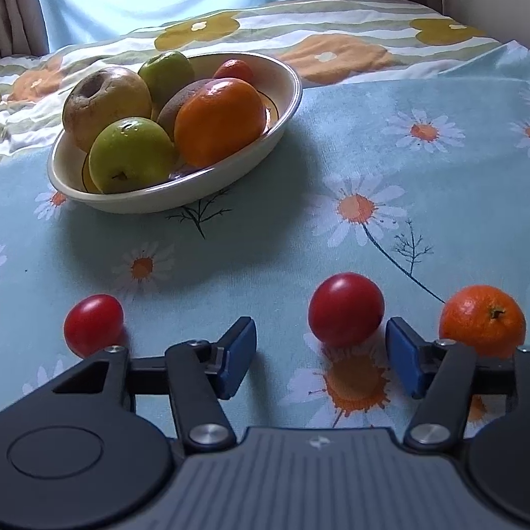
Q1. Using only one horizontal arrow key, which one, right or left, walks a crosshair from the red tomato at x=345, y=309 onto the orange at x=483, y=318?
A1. right

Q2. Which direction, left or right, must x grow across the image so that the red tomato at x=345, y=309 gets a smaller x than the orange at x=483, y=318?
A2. right

